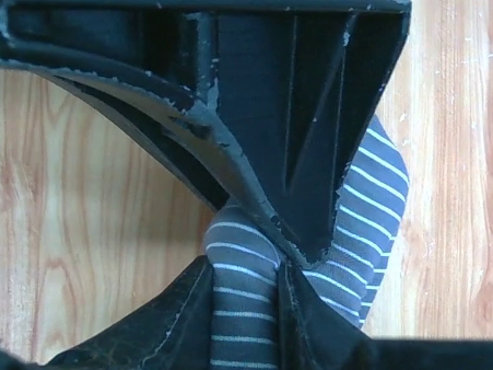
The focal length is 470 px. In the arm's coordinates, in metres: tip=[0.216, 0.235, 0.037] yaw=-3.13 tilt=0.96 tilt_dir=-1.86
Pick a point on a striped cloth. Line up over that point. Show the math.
Striped cloth: at (245, 257)
Spot straight below the gripper: (246, 270)
Gap right in the picture ≈ -0.006 m
Gap up in the picture ≈ 0.005 m
Picture right, in the arm's axes = (cos(yaw), sin(yaw)) = (cos(-3.13), sin(-3.13)) = (-1.000, -0.012)
Picture up, in the arm's axes = (-sin(yaw), cos(yaw)) = (0.012, -1.000)
Move = gap right × picture right + gap up × picture up = -0.006 × (-1.000, -0.012) + 0.005 × (0.012, -1.000) = (0.006, -0.005) m
Goal = tip + move = (0.216, 0.235) + (0.006, -0.005) = (0.222, 0.230) m
Length of the move = √(0.006² + (-0.005)²) = 0.008 m
Already lined up (within 0.02 m)? 0.008 < 0.02, so yes
